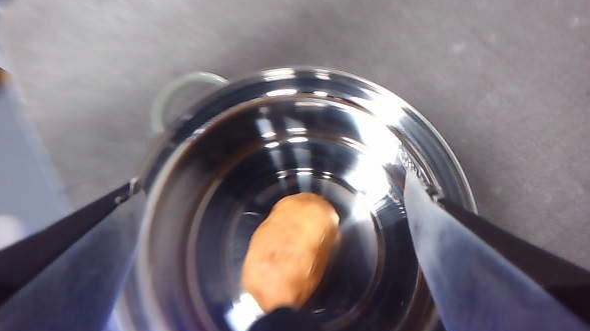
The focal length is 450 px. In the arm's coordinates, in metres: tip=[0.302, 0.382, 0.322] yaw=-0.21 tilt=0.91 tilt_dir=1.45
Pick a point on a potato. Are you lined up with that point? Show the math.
Potato: at (289, 251)
Going straight down, the gripper lands at: (308, 296)
Offset right in the image ~ -0.011 m
Offset up in the image ~ 0.027 m
Image right, in the arm's axes = (cos(yaw), sin(yaw)) = (cos(-0.21), sin(-0.21)) = (0.978, -0.208)
Image up, in the arm's axes = (-sin(yaw), cos(yaw)) = (0.208, 0.978)
Move = offset right * image right + offset up * image up = -0.011 * (0.978, -0.208) + 0.027 * (0.208, 0.978) = (-0.005, 0.029) m
Target = tip + move = (0.302, 0.382) + (-0.005, 0.029) = (0.297, 0.411) m
Length of the move = sqrt((-0.005)**2 + 0.029**2) = 0.029 m
Lined up (within 0.02 m)? 0.029 >= 0.02, so no
